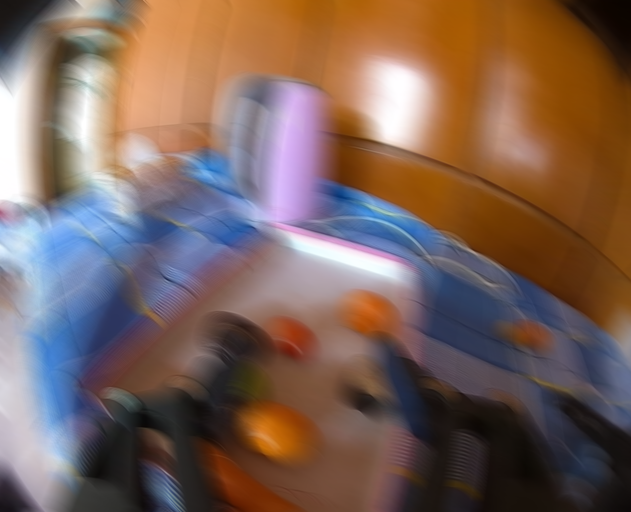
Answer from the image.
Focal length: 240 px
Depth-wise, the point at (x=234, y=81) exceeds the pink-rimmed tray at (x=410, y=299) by 261 mm.
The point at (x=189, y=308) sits 193 mm from the camera.
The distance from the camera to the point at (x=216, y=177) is 633 mm.
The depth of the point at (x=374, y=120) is 425 mm.
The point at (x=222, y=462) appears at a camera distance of 92 mm.
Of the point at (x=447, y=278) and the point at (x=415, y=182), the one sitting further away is the point at (x=415, y=182).
